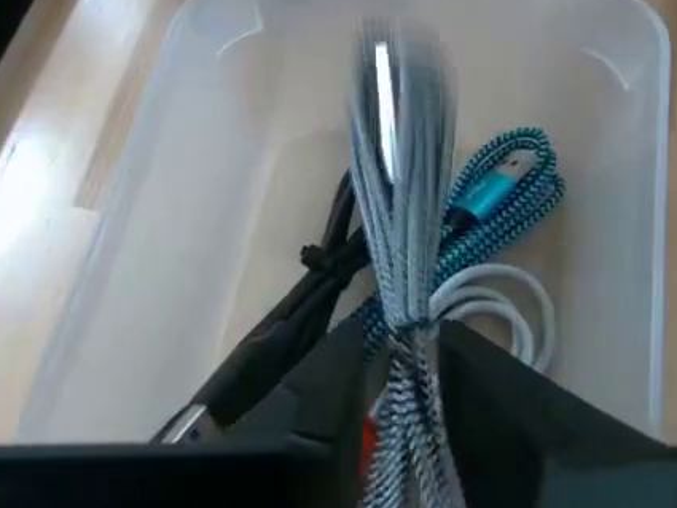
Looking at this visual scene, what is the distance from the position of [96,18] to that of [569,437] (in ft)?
0.865

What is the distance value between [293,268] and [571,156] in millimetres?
105

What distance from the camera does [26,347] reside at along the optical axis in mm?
191

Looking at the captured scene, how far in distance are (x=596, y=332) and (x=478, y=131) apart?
0.080 meters

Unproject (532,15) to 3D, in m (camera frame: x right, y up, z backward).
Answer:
(0.076, 0.093, -0.196)

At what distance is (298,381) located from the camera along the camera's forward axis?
0.251 feet

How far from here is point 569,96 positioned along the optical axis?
0.185 m

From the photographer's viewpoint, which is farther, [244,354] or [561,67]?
[561,67]

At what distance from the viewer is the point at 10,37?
248 mm

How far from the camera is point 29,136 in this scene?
0.741 feet

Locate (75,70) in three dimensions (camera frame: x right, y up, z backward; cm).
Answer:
(-11.6, 8.1, -23.4)

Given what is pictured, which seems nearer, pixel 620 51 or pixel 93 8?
pixel 620 51

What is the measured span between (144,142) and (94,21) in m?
0.076

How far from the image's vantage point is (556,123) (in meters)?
0.182

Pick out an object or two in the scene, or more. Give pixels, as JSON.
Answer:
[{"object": "blue braided cable", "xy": [500, 188]}, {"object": "black cable", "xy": [316, 276]}, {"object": "clear plastic bin", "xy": [140, 238]}]

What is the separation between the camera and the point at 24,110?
0.760 feet

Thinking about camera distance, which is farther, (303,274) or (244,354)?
(303,274)

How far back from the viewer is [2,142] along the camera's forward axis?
0.747 feet
